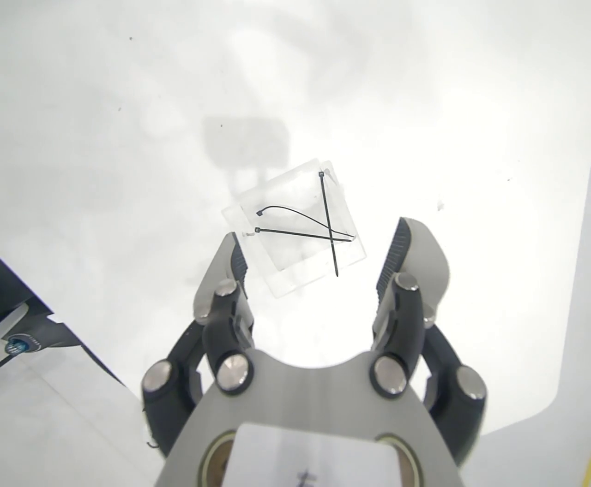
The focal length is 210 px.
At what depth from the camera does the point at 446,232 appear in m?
0.241

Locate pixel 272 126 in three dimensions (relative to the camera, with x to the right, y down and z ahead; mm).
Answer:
(-36, -90, 181)

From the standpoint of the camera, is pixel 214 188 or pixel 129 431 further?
pixel 129 431

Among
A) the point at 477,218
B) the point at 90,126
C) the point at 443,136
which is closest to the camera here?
the point at 90,126

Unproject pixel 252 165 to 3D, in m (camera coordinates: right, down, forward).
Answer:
(-0.056, -0.057, 0.188)

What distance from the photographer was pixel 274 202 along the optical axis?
7.94 inches

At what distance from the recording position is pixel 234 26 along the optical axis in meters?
0.156

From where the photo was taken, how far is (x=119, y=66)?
0.154 meters

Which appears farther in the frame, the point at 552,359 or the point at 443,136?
the point at 552,359

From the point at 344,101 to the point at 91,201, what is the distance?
0.239 metres

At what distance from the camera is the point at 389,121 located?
0.634 ft

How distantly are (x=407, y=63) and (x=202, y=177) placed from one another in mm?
208

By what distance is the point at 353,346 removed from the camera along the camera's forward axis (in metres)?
0.277

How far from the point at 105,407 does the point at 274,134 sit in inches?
67.67

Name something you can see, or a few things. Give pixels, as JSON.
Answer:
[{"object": "small clear tray", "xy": [299, 276]}]

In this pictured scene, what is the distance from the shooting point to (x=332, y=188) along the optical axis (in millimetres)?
206

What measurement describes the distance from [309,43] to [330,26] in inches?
0.82

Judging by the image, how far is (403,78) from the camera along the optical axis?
0.184 metres
